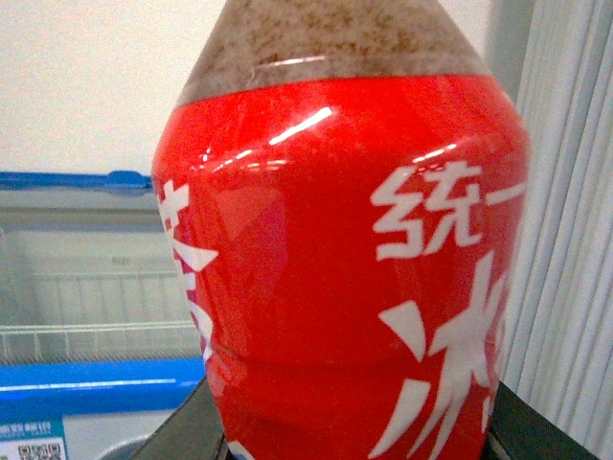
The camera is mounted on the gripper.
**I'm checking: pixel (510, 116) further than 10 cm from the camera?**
no

